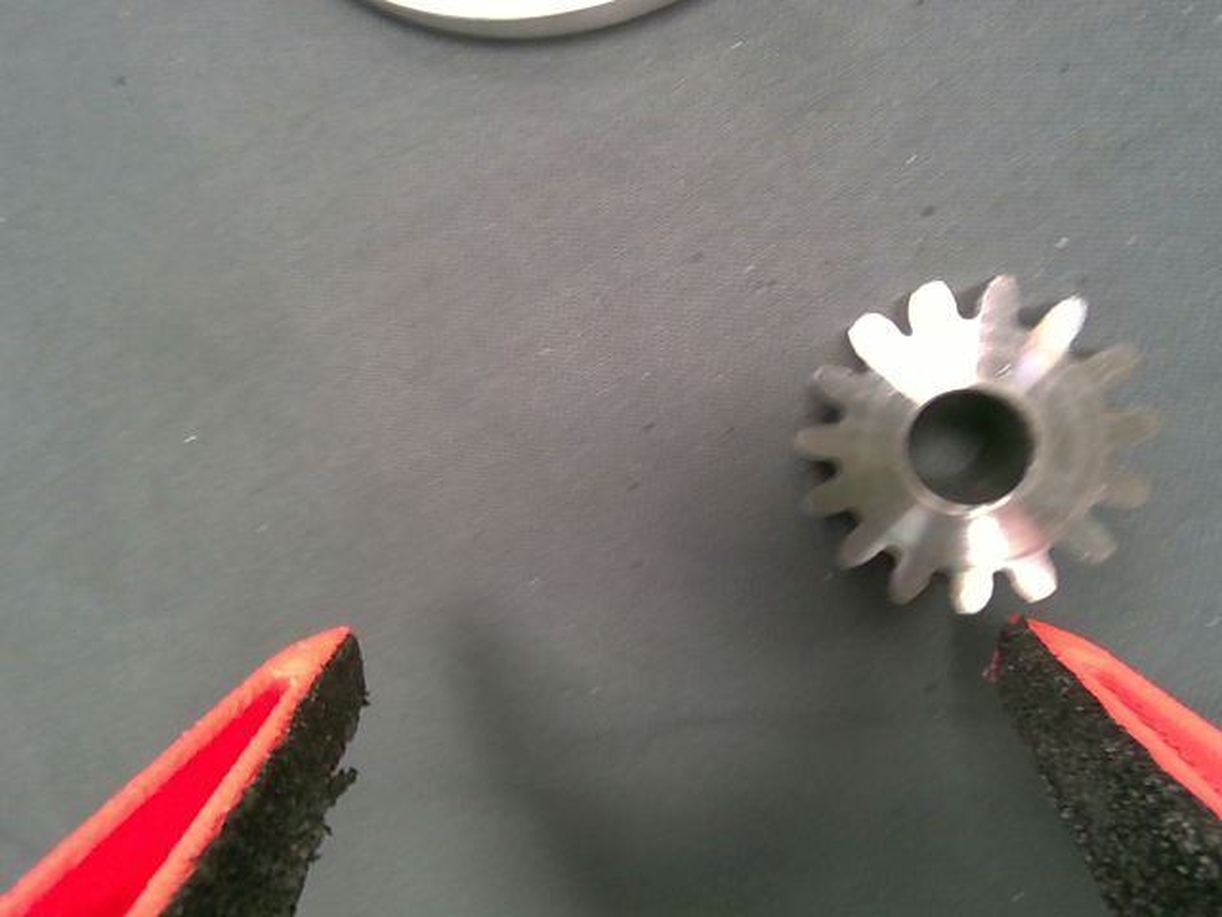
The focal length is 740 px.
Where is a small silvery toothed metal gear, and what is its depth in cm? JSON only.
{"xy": [969, 449], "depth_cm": 11.0}
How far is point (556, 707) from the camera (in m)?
0.137
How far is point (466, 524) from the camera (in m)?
0.135
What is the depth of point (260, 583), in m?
0.148
